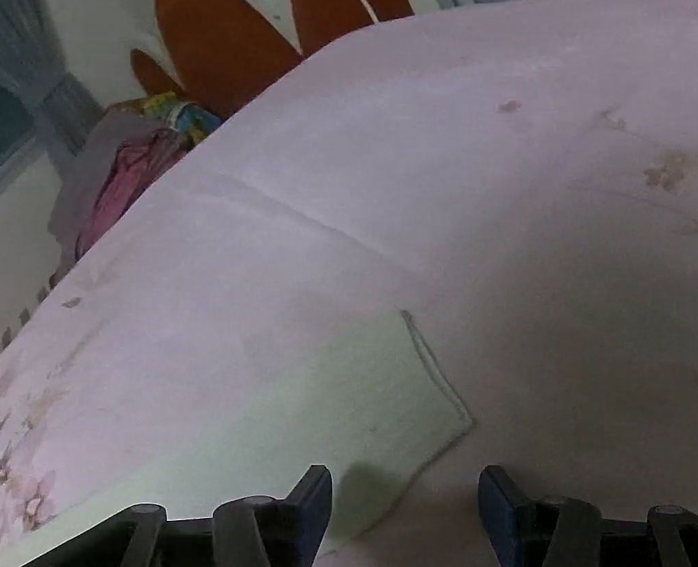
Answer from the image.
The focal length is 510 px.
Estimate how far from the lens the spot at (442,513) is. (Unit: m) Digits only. 0.133
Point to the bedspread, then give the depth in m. (544,189), 0.215 m
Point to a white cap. Can't see any white cap
